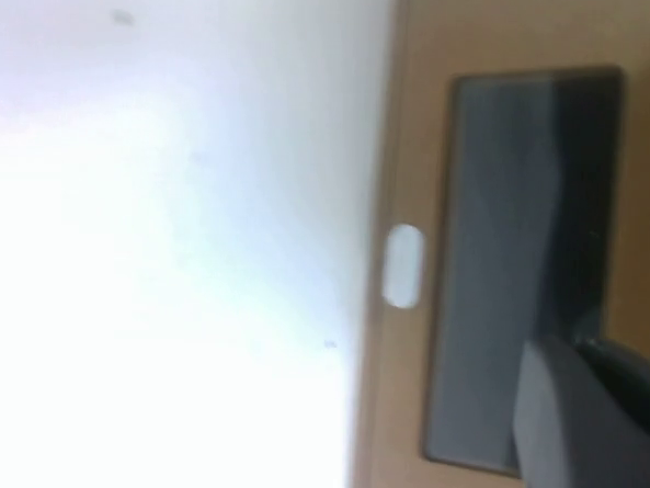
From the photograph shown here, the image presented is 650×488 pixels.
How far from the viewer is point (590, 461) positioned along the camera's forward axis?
0.225 feet

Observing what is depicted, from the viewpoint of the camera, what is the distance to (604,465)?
0.222ft

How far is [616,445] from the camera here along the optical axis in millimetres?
73

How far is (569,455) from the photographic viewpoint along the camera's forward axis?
0.233ft

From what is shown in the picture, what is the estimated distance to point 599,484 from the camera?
6.2 cm

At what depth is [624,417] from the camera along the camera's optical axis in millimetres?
84

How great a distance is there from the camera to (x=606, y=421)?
3.16 inches

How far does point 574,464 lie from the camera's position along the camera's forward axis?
68mm

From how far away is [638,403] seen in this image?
3.61 inches

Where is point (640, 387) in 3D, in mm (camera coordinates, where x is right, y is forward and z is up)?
(44, 93, -20)

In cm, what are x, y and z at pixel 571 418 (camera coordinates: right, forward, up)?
(3.0, 8.1, -2.1)
